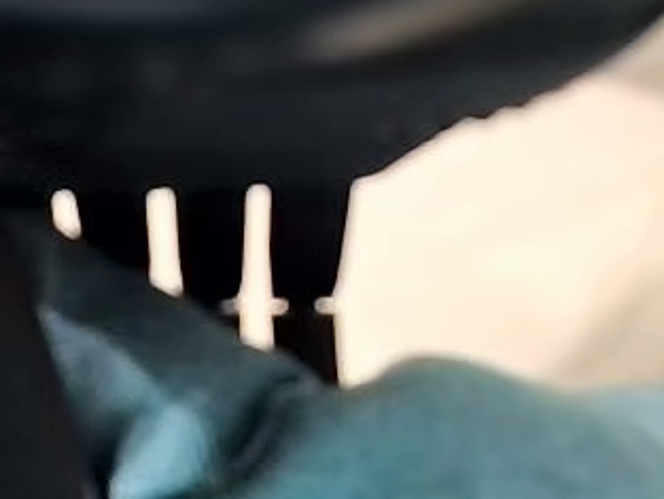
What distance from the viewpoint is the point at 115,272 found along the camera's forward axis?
0.101m

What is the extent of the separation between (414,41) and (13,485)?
2.53 inches

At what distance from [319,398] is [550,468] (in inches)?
1.73

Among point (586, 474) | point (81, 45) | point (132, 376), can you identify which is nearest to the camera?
point (81, 45)

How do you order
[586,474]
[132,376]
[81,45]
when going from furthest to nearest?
[586,474]
[132,376]
[81,45]

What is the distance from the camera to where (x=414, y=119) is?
0.244 ft

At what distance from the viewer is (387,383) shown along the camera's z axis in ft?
0.370

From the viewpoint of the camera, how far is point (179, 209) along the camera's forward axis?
0.339 feet

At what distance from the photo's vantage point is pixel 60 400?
3.00 inches

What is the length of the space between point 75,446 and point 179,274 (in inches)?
1.61

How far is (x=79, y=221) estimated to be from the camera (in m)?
0.101

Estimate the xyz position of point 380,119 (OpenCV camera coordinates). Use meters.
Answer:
(0.005, -0.014, 0.073)

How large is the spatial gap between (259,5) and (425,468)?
0.262 feet

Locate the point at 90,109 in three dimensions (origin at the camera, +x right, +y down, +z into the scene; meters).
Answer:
(-0.024, -0.014, 0.062)

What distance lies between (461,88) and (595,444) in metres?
0.083

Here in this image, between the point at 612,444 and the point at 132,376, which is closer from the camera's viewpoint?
the point at 132,376

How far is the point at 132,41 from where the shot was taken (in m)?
0.053

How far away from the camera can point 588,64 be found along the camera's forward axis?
7.5 centimetres

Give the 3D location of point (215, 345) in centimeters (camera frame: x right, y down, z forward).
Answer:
(-1.8, 1.5, 10.0)

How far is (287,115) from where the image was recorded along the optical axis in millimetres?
69

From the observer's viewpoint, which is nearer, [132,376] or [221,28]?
[221,28]

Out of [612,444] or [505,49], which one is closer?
[505,49]

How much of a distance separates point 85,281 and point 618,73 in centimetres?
29.4
